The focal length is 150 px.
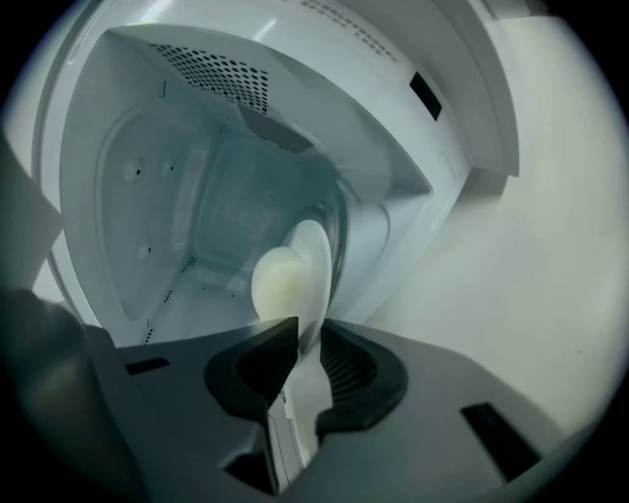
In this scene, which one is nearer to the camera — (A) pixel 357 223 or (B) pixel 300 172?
(A) pixel 357 223

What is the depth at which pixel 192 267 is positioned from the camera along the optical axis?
27.0 cm

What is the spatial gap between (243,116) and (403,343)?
215mm

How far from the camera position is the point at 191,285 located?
245mm

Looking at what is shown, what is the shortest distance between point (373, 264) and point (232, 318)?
0.277 meters

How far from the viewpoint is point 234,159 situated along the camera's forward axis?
0.741ft

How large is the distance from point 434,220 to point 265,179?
27.6 cm

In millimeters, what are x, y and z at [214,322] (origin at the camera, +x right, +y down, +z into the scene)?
(-177, 134, 219)

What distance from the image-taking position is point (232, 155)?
221mm

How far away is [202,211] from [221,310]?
202 millimetres

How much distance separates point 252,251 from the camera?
0.332 metres

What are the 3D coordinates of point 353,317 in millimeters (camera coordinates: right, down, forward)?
(29, 52, 103)

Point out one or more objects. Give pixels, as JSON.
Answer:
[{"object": "white plate", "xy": [313, 266]}]

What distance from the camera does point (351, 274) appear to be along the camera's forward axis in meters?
0.102

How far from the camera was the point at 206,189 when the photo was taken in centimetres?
23.6

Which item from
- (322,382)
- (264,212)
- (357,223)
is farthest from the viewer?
(264,212)

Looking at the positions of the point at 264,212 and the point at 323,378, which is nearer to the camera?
the point at 323,378

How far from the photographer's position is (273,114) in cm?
7.9
